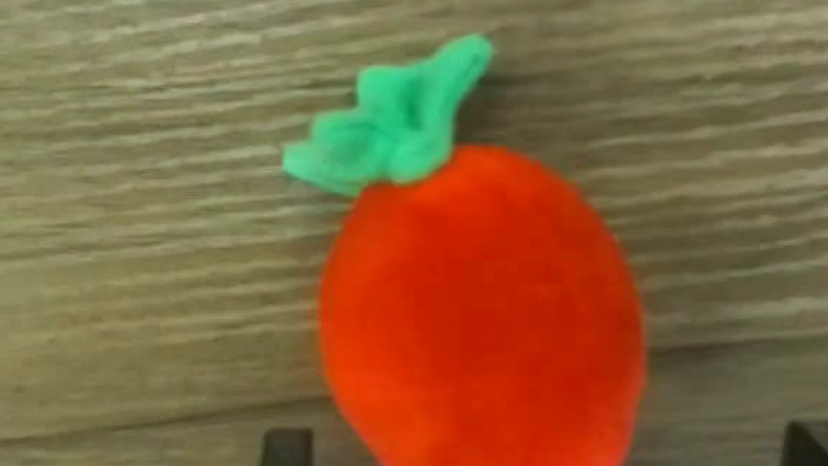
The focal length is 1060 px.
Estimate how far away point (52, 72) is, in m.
0.191
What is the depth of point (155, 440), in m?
0.215
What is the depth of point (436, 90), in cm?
17.4
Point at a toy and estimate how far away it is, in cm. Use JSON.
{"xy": [488, 336], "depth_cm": 17.2}
